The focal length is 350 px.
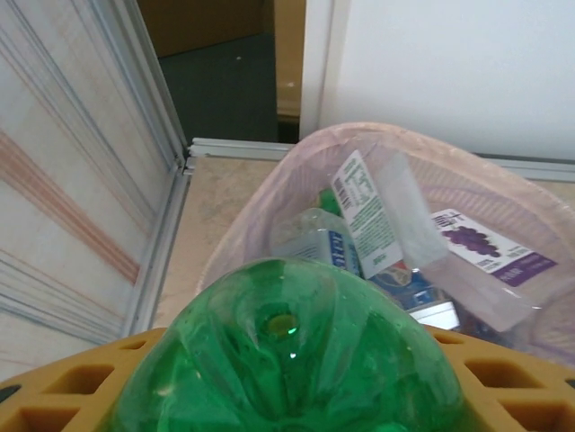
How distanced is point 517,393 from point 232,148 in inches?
25.54

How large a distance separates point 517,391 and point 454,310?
205 millimetres

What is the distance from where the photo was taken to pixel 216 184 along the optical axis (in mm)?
631

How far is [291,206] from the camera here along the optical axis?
0.305 meters

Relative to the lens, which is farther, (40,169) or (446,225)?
(40,169)

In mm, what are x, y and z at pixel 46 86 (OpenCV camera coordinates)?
(-242, -129, 353)

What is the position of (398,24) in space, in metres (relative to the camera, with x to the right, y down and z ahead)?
(0.168, -0.277, 0.510)

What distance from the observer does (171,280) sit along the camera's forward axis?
0.543 meters

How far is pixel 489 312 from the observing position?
0.247m

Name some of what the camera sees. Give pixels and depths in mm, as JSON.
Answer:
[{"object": "ribbed side wall", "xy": [72, 180], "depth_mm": 402}]

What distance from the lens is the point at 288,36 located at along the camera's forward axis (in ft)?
1.777

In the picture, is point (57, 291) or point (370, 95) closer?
point (57, 291)

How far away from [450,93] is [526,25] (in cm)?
13.6

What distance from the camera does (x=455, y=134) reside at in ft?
2.233

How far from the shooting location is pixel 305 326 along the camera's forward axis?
63 millimetres

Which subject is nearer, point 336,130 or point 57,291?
point 336,130

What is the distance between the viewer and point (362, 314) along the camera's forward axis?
6.5 centimetres

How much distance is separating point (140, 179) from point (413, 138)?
1.413 feet
